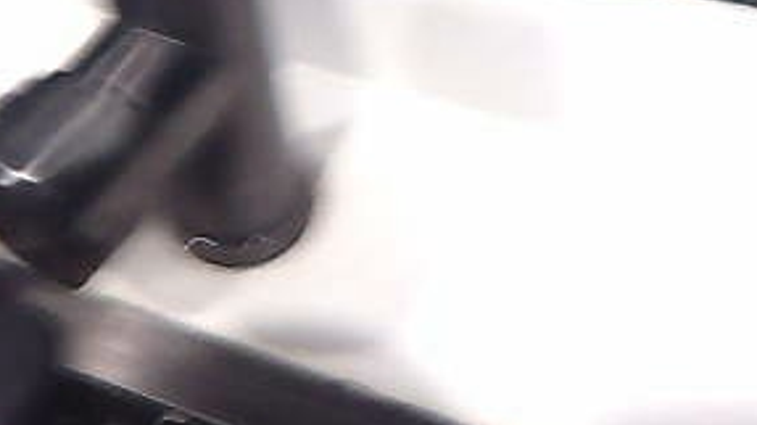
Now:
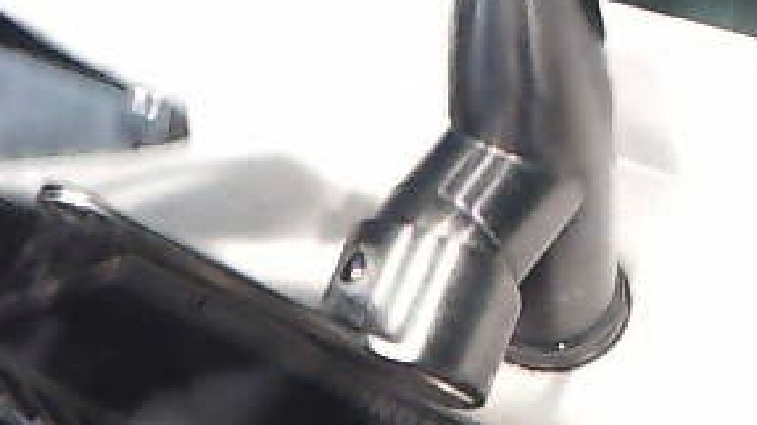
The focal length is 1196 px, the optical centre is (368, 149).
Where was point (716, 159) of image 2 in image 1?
[400, 64]
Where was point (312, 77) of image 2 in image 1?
[14, 14]
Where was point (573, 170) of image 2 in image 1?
[228, 52]
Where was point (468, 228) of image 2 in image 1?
[119, 106]
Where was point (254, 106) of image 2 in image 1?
out of view
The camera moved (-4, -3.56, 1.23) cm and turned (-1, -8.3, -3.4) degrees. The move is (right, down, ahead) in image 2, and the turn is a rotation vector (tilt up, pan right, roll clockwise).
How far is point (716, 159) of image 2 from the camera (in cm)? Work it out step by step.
In image 1: (400, 64)
Lens distortion: small
With the camera's turn undone = (400, 64) rotated by (1, 8.3, 3.4) degrees = (581, 49)
Shift in x = 581 − 716 = -135 px
Pixels from centre = 581 − 368 = 213 px
Depth = (focal length × move right − pixels from centre × move ahead) / shift = (1196 × (-4) − 213 × 1.23) / (-135) = (-4784 − 261.99) / (-135) = -5045.99 / (-135) = 37.4 cm
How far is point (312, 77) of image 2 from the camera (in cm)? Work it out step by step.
In image 1: (14, 14)
Lens distortion: small
With the camera's turn undone = (14, 14) rotated by (1, 8.3, 3.4) degrees = (204, -18)
Shift in x = 204 − 312 = -108 px
Pixels from centre = 204 − 368 = -164 px
Depth = (focal length × move right − pixels from centre × move ahead) / shift = (1196 × (-4) − (-164) × 1.23) / (-108) = (-4784 − (-201.72)) / (-108) = -4582.28 / (-108) = 42.4 cm
